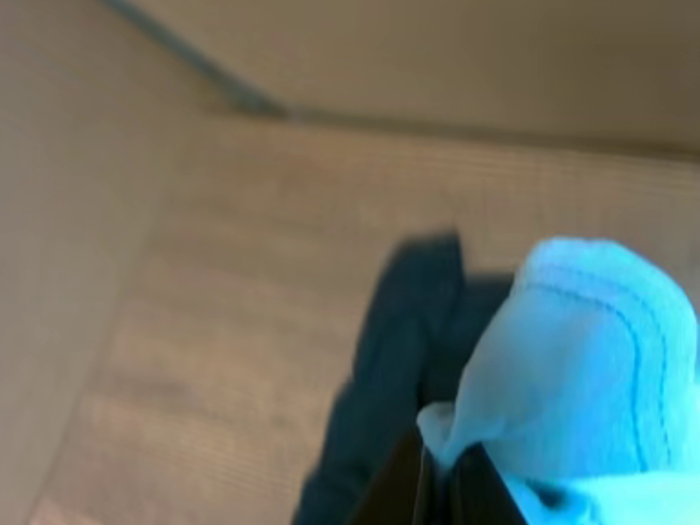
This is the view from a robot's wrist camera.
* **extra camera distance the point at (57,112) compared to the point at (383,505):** 42.6 cm
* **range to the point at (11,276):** 49.2 cm
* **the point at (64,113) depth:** 49.8 cm
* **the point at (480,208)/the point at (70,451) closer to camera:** the point at (480,208)
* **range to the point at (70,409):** 56.3 cm
